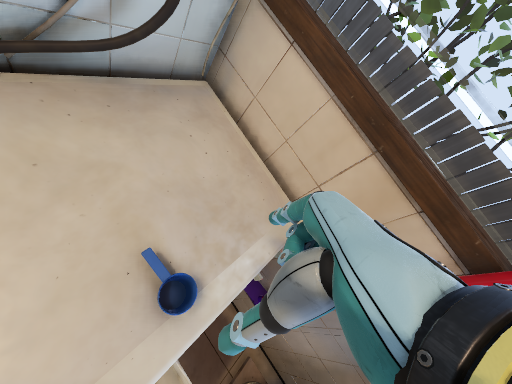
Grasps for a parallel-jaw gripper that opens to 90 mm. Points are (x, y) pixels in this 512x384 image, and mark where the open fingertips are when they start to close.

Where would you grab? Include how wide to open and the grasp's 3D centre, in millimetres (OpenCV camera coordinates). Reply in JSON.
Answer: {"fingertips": [[151, 314], [186, 271]], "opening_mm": 70, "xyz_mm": [-130, 150, 297]}

